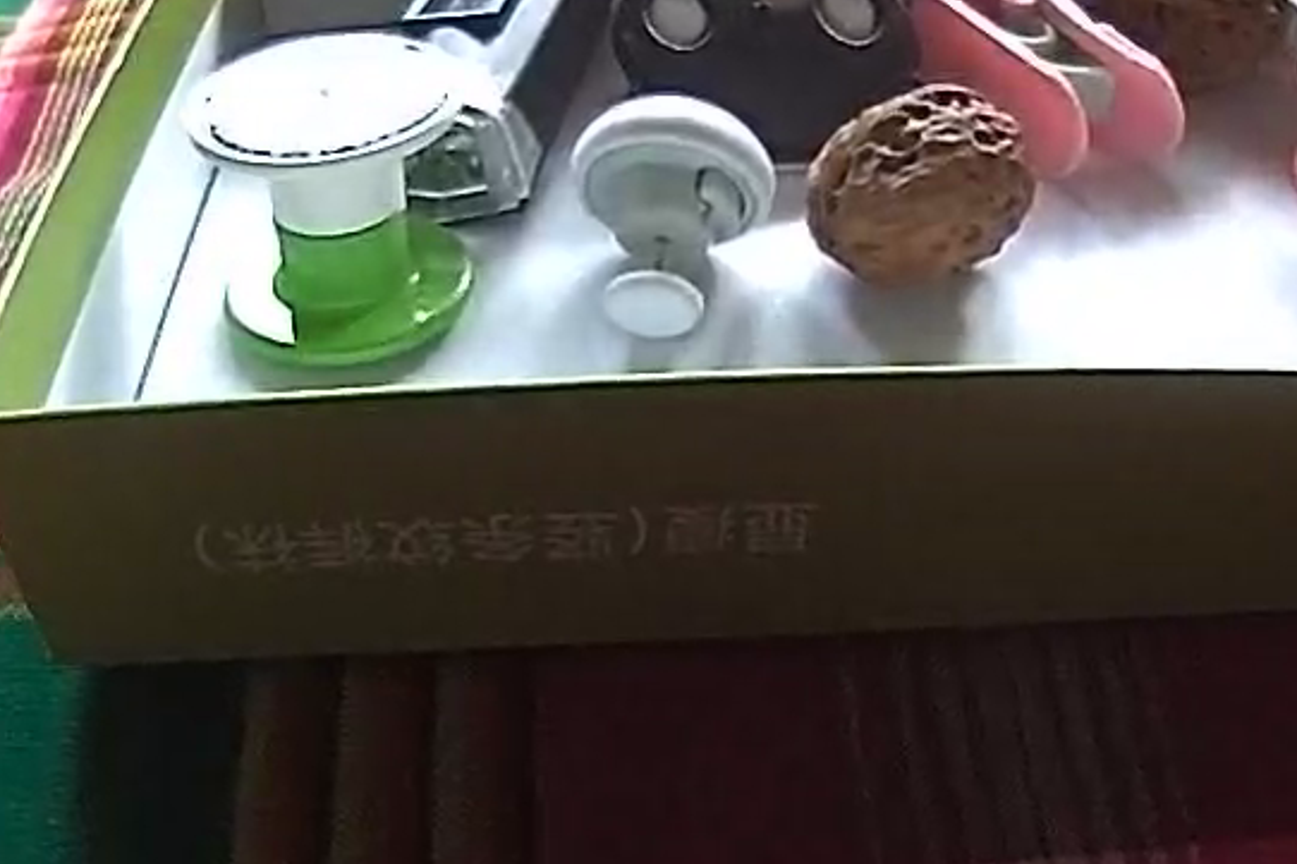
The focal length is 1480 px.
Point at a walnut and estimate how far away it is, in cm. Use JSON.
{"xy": [927, 180], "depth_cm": 17.4}
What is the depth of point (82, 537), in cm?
13.5
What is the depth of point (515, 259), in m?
0.195
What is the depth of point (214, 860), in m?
0.140
